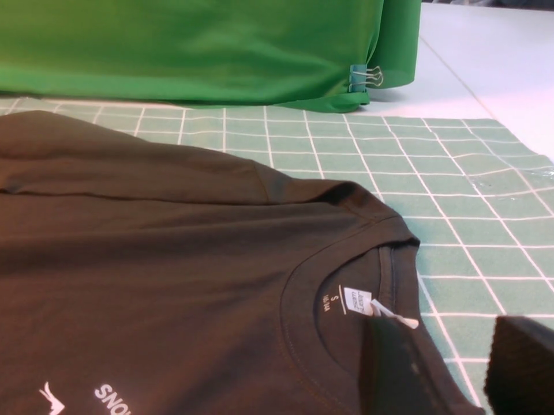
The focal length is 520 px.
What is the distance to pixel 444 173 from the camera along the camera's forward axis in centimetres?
53.1

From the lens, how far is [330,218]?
1.418ft

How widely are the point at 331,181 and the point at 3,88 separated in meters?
0.423

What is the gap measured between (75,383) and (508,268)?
0.316 metres

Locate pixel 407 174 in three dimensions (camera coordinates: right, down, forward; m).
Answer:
(0.130, -0.033, 0.526)

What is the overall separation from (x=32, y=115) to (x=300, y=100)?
1.036 feet

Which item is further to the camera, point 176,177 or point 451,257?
point 176,177

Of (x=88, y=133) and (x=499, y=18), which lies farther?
(x=499, y=18)

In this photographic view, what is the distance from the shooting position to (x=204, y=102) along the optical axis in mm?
652

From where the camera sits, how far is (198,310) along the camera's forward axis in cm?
33.6

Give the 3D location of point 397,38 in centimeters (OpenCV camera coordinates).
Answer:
(15.0, -21.1, 66.5)

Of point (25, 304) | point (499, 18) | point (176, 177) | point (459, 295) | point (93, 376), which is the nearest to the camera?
point (93, 376)

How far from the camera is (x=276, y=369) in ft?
0.982

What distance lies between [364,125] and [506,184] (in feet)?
0.579

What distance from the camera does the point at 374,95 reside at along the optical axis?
0.703 meters

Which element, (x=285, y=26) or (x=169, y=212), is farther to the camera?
(x=285, y=26)

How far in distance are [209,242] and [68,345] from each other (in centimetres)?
12.7

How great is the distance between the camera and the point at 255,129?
59.7 cm

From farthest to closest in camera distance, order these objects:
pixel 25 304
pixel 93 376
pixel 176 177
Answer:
pixel 176 177, pixel 25 304, pixel 93 376

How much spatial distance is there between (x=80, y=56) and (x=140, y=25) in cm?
8.4

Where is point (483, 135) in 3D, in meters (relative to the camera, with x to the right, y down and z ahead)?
(0.234, -0.082, 0.608)

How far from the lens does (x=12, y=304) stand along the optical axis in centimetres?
32.9

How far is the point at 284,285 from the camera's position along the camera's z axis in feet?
1.195
